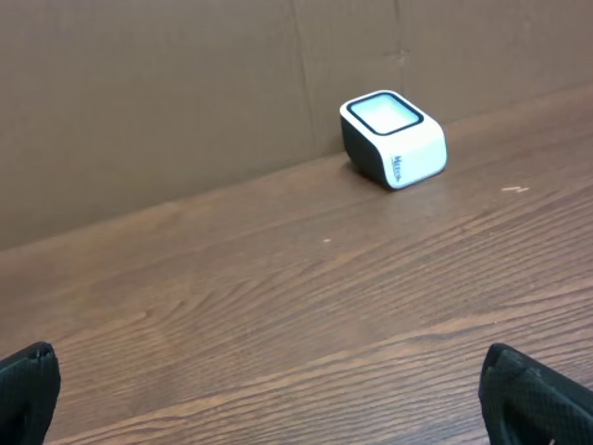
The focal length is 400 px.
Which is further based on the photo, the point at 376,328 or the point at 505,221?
the point at 505,221

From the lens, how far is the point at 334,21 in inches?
22.23

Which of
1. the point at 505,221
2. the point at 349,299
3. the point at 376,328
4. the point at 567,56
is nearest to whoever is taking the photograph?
the point at 376,328

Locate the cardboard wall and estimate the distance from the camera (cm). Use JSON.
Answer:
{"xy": [114, 111], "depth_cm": 56.2}

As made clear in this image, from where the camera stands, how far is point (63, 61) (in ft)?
1.702

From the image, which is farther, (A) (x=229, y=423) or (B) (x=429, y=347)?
(B) (x=429, y=347)

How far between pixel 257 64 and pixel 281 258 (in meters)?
0.301

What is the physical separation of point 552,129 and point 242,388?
533mm

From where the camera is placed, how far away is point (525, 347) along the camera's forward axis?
0.286m

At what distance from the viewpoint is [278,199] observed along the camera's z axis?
54.8cm

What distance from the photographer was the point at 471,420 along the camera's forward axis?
24.9 cm

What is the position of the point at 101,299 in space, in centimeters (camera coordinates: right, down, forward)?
(-21.5, 8.5, 42.6)

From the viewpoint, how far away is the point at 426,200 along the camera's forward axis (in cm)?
47.4

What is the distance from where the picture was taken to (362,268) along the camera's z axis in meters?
0.390

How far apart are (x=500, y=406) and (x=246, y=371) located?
25.2cm

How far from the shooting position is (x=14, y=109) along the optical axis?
0.534m

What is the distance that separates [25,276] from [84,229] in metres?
0.114

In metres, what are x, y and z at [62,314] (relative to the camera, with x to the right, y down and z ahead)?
(-0.256, 0.101, 0.417)
